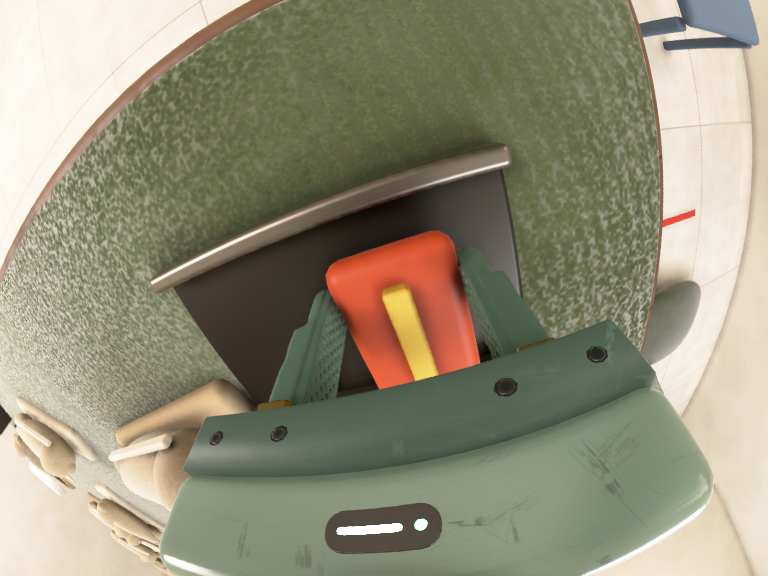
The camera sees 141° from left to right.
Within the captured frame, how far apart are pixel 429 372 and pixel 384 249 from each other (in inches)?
2.59

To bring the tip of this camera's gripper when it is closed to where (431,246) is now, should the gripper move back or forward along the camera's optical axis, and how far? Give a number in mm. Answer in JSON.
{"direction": "back", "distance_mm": 26}

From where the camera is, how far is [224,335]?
0.197 metres

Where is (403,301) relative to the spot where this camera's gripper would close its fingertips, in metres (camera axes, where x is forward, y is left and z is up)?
(-0.022, -0.001, -0.006)

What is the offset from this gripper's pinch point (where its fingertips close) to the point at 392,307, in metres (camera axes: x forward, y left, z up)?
(-0.020, 0.004, -0.009)

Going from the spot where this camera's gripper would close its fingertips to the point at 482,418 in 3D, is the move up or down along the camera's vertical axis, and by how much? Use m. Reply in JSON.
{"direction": "down", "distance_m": 0.025}

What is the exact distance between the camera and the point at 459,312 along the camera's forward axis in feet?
0.465

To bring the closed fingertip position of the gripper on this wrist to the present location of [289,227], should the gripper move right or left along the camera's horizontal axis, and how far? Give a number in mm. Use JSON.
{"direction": "left", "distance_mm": 53}

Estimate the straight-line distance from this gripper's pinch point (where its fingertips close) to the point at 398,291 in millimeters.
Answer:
23

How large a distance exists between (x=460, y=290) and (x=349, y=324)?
0.054 metres

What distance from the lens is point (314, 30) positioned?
11.1cm

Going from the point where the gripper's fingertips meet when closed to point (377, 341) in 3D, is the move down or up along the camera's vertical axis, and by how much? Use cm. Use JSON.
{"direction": "down", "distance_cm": 2.7}

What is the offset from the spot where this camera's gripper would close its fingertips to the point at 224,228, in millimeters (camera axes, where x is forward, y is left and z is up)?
(9, 99, 33)

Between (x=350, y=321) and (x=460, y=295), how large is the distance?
5.2cm

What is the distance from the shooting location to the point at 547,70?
11.7 cm

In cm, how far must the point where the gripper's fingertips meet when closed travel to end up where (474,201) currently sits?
5.9

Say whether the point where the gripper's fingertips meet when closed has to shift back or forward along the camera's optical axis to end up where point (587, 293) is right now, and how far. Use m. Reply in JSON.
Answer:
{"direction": "forward", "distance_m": 0.030}

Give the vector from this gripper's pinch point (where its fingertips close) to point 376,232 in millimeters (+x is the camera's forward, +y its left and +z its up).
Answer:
(9, 11, 28)

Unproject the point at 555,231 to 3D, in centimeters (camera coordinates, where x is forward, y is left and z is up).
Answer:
(16.2, -10.1, 3.3)

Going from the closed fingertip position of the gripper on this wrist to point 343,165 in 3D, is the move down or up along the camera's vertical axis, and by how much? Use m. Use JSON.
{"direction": "up", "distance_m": 0.060}
